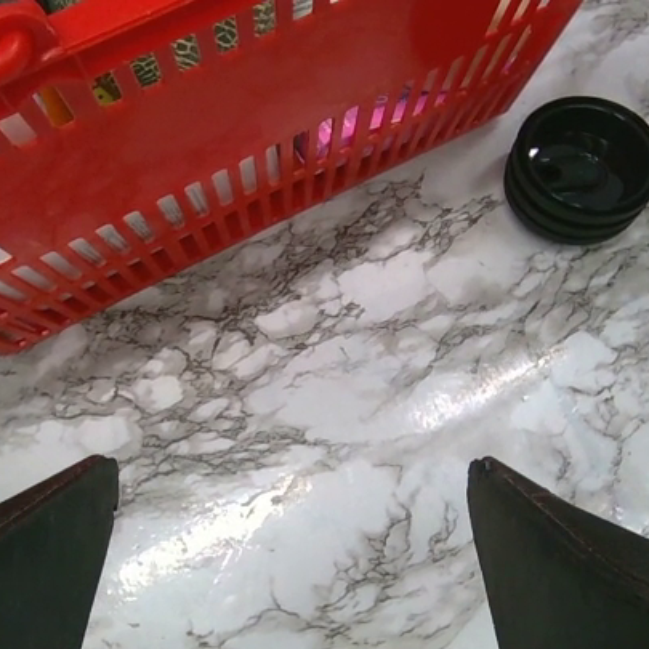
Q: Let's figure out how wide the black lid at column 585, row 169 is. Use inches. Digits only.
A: 3.4
